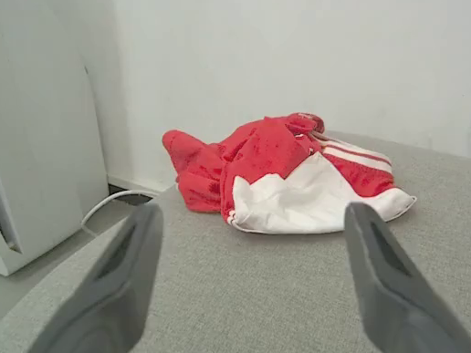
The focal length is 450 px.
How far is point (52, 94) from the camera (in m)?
0.91
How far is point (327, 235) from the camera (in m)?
0.39
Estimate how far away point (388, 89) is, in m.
0.75
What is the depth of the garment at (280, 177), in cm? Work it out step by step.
True size ≈ 21.2 cm
Opposite edges: (180, 191), (388, 162)
Size in the image = √((388 - 180)² + (191 - 162)²) = 210 px
Depth = focal length · true size / size in the image = 450 · 21.2 / 210 = 45.4 cm
